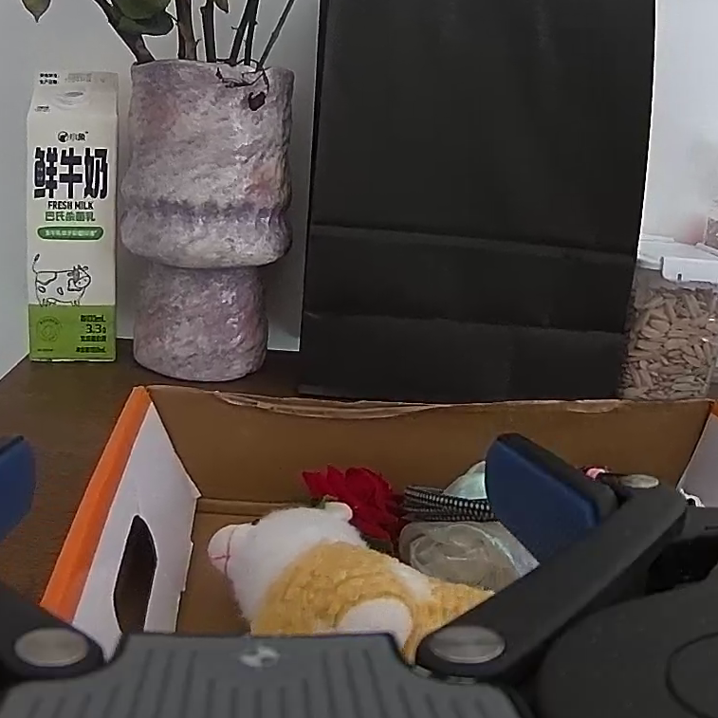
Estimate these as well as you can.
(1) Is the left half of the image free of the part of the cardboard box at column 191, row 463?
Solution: no
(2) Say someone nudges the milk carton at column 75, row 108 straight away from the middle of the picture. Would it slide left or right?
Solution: left
